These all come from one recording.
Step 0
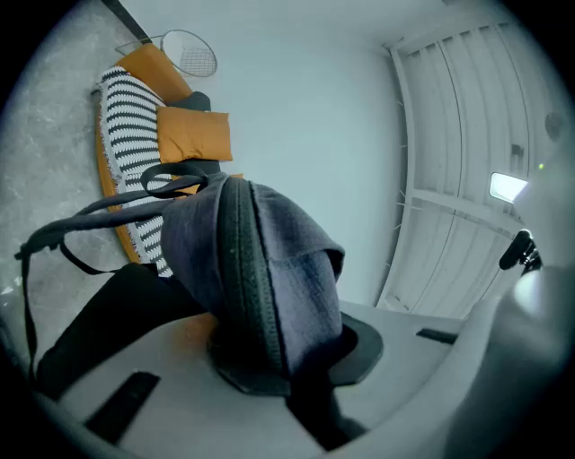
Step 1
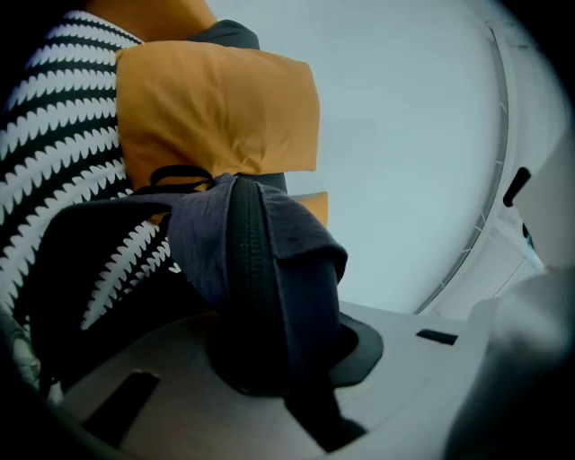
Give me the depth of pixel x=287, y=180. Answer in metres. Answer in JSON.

{"estimate_m": 0.6}

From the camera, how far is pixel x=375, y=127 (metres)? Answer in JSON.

{"estimate_m": 0.4}

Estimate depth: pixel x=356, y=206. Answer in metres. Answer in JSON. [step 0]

{"estimate_m": 1.5}

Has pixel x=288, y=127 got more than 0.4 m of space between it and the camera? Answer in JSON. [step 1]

{"estimate": false}

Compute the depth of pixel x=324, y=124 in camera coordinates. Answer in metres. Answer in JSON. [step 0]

{"estimate_m": 1.1}

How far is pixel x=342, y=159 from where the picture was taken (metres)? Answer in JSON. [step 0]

{"estimate_m": 1.3}

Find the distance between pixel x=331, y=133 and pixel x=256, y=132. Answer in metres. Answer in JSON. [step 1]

{"estimate_m": 0.4}

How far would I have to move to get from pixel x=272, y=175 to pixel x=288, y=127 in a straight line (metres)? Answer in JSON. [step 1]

{"estimate_m": 0.2}

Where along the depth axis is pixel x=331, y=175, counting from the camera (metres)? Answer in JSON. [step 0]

{"estimate_m": 1.3}

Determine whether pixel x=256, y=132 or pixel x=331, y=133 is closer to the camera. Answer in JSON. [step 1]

{"estimate": "pixel x=256, y=132"}

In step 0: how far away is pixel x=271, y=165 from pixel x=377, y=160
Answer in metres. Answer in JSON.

{"estimate_m": 1.3}

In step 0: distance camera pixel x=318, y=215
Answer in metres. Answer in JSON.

{"estimate_m": 1.4}

